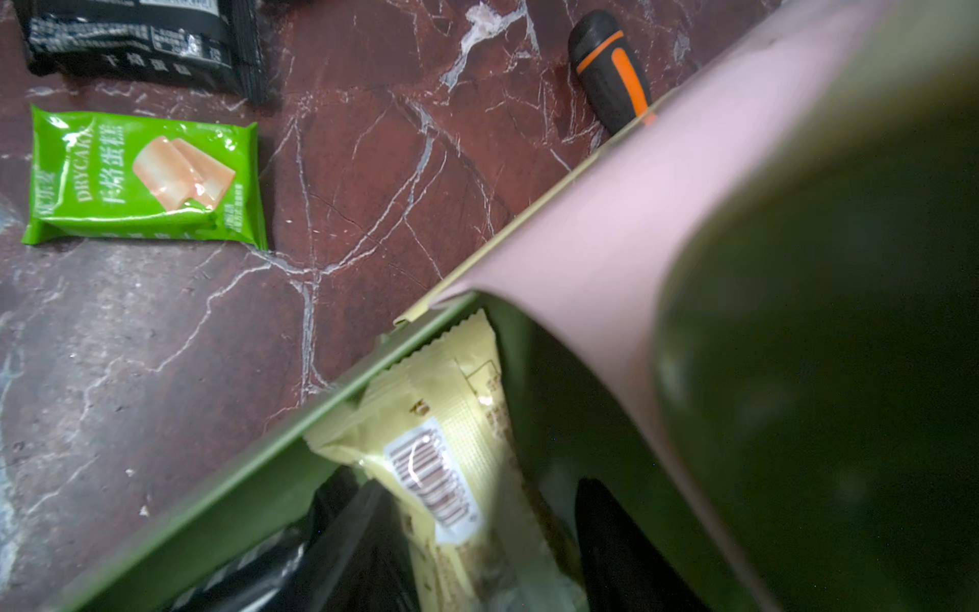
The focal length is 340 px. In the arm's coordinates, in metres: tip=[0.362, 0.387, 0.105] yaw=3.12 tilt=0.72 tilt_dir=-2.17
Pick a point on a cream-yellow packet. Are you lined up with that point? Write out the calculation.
Cream-yellow packet: pixel (440, 450)
Where the gripper would land if lowered straight down: (483, 497)
Gap right in the picture ≈ -0.015 m
Gap up in the picture ≈ 0.016 m
Picture right, in the arm's axes = (cos(yaw), sin(yaw)) = (cos(3.12), sin(3.12)) = (-1.000, 0.022)
Picture up, in the arm's axes = (-sin(yaw), cos(yaw)) = (-0.022, -1.000)
Move = gap right × picture right + gap up × picture up = -0.015 × (-1.000, 0.022) + 0.016 × (-0.022, -1.000) = (0.015, -0.016) m
New position = tip + move = (0.362, 0.387) + (0.015, -0.016) = (0.377, 0.371) m
Distance to move = √(0.015² + (-0.016)²) = 0.022 m
Lined up (within 0.02 m)? 0.022 ≥ 0.02, so no
